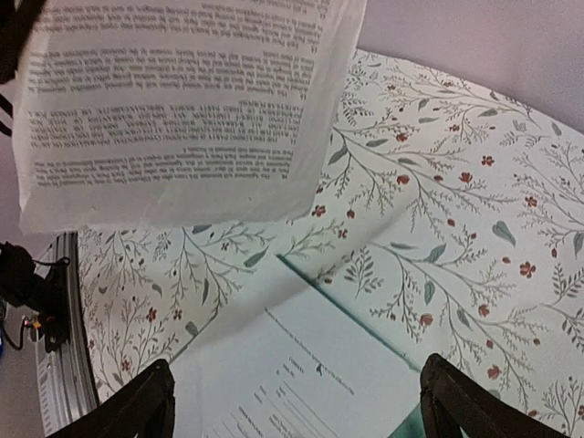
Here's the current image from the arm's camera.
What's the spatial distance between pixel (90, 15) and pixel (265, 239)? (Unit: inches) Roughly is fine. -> Around 12 in.
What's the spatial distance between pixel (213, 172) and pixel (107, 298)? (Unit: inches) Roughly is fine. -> Around 14 in.
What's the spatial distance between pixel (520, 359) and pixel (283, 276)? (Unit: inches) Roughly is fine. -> Around 10 in.
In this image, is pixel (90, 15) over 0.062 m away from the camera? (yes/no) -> Yes.
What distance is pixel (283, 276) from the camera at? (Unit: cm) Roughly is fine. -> It's 32 cm away.
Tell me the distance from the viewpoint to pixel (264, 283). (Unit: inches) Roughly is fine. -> About 13 in from the camera.
